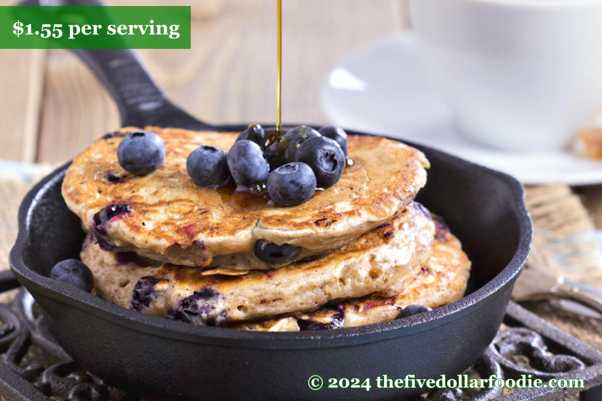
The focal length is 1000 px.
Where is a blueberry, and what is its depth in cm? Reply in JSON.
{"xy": [289, 145], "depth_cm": 32.8}
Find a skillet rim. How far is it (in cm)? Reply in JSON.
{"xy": [273, 338], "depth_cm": 28.2}
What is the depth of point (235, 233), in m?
0.30
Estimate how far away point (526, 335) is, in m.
0.36
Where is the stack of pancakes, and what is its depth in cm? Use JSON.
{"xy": [225, 226], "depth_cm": 30.5}
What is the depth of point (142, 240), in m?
0.30
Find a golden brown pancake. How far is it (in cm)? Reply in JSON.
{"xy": [231, 214], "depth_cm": 31.5}
